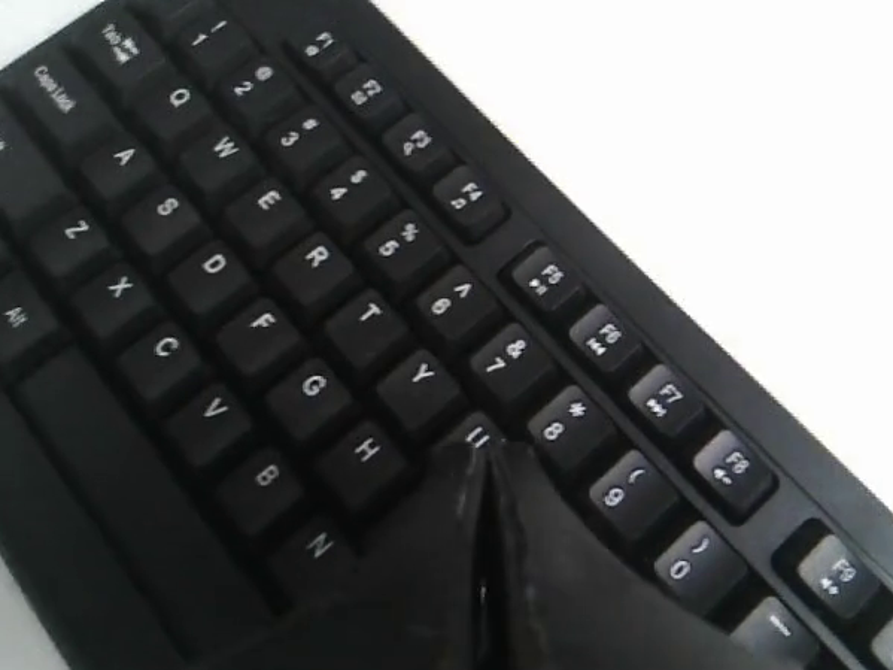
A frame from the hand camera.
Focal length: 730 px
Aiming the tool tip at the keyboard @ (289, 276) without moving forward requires 4.3 centimeters to the left and 2.7 centimeters up.
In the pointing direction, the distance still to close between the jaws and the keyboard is 6.0 centimeters.
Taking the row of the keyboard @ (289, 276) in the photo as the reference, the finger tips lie below it.
